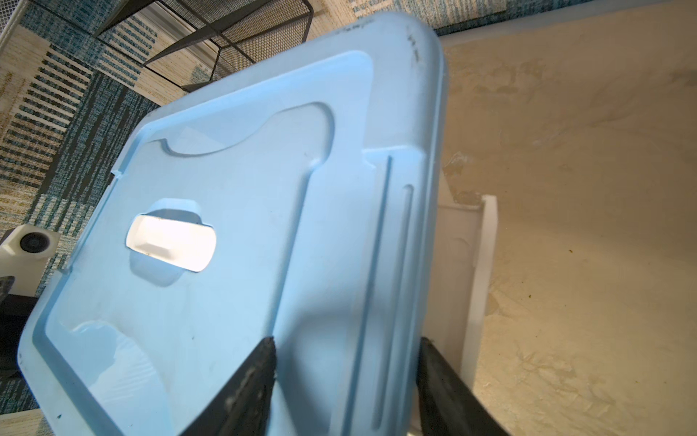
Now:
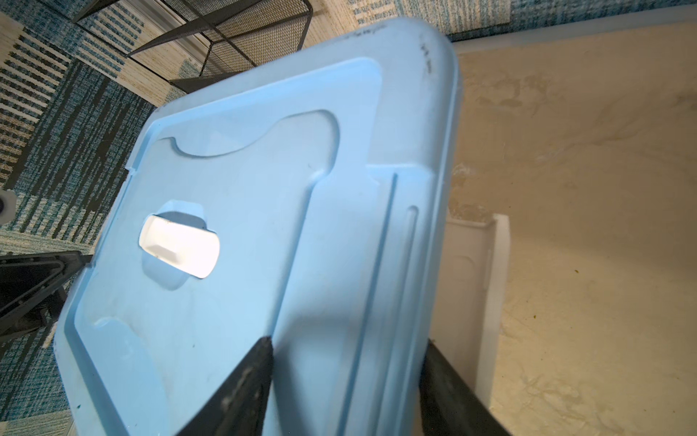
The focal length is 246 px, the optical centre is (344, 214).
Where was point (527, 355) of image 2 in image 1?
[523, 333]
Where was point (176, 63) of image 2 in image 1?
[187, 69]
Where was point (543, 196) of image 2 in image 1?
[539, 179]
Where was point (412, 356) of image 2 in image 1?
moved
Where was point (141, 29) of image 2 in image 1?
[154, 40]
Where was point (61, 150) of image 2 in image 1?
[87, 157]
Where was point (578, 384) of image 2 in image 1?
[572, 359]
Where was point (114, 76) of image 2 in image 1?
[132, 85]
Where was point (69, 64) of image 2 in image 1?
[91, 76]
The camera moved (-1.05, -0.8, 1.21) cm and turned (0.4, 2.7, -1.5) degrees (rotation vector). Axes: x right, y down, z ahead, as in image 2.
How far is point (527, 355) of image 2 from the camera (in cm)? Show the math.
In image 1: (523, 333)
Lens distortion: small, but non-square pixels can throw off triangulation
Estimated depth ~ 18.4 cm
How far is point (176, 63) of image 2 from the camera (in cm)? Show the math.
In image 1: (187, 69)
Lens distortion: small, but non-square pixels can throw off triangulation
Estimated depth ~ 57.7 cm
